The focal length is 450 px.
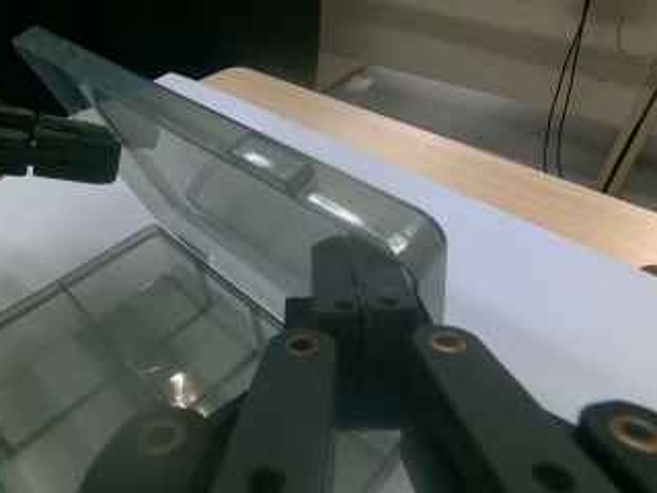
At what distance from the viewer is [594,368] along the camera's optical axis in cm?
25.1

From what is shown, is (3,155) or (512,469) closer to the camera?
(512,469)

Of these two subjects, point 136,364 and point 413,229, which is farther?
point 136,364

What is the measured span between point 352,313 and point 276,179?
50mm

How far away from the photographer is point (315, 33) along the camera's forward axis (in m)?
1.286

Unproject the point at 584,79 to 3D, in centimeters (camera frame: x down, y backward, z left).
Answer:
(-47.1, -128.0, -71.8)

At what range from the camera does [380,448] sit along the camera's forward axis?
0.716ft

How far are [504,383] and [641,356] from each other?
25.1cm

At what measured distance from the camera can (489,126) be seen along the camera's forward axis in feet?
5.737

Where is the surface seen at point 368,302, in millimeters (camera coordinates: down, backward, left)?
(10, -81, -7)

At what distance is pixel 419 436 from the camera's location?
72 millimetres

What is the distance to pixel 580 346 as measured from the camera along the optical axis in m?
0.262

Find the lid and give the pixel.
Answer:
(286, 206)

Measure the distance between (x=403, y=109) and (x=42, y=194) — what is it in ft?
5.513

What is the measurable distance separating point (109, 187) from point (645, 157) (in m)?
1.785

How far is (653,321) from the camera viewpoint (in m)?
0.275

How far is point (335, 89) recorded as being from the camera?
201.6 centimetres

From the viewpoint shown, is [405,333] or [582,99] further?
[582,99]
